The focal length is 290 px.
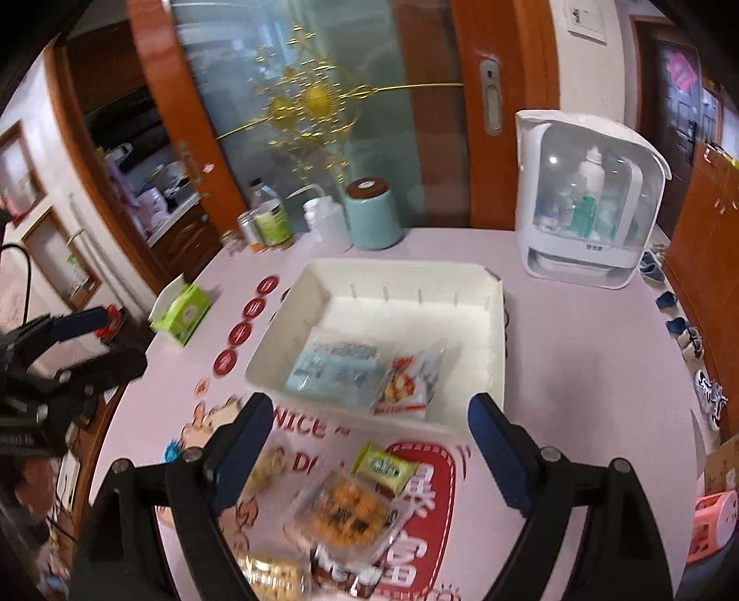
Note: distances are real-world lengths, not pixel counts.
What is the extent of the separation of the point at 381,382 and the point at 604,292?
458 mm

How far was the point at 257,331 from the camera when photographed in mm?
511

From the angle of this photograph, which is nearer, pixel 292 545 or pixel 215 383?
pixel 292 545

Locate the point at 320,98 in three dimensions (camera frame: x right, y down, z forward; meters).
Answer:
(-0.104, -0.459, 0.453)

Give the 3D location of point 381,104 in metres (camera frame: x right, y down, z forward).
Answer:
(0.022, -0.434, 0.454)

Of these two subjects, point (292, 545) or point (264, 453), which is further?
point (264, 453)

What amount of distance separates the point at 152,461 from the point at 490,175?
0.879m

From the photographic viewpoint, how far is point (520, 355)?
0.373 m

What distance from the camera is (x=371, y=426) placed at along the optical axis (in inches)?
12.47

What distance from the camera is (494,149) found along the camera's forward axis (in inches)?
17.90

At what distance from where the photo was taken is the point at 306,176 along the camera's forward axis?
0.635 m

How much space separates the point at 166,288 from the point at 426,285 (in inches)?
21.38

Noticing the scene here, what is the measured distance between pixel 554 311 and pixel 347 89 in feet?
1.897

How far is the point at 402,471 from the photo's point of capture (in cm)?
29.3

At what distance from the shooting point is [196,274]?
4.693 ft

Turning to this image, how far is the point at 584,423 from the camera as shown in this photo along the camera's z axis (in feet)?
0.923

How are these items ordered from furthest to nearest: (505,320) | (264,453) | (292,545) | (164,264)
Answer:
(164,264) → (505,320) → (264,453) → (292,545)

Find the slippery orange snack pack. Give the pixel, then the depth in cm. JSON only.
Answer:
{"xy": [349, 513], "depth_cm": 24.1}
